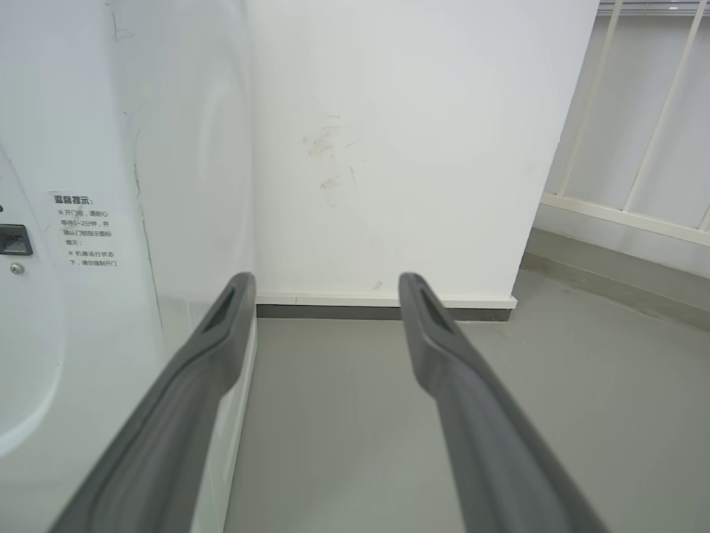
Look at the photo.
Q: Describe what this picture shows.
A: Two grey gripper fingers point toward a scuffed white wall, with a white machine bearing printed Chinese text on the left and white bars on the right.
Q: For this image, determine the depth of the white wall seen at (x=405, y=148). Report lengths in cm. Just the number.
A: 82.6
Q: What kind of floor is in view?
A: It is a plain, smooth grey floor.
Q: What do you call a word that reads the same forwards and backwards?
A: A palindrome
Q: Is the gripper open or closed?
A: The gripper is open, with a gap between its two fingers.
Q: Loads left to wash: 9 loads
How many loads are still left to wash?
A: 9 loads
